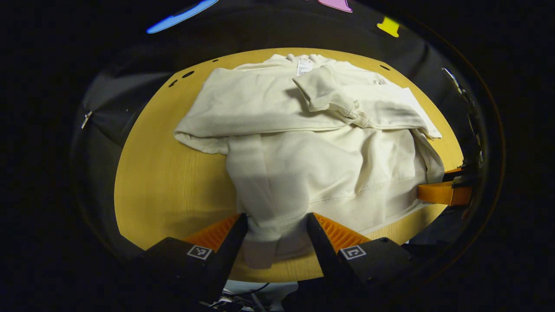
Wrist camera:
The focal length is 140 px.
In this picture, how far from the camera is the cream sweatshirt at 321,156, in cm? 15.2 cm
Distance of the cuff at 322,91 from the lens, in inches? 6.5 in
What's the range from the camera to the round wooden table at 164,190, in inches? 6.3 in
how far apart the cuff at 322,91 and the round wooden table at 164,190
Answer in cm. 29.1 cm
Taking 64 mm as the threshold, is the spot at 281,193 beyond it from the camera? Yes
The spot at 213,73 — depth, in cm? 23.8 cm
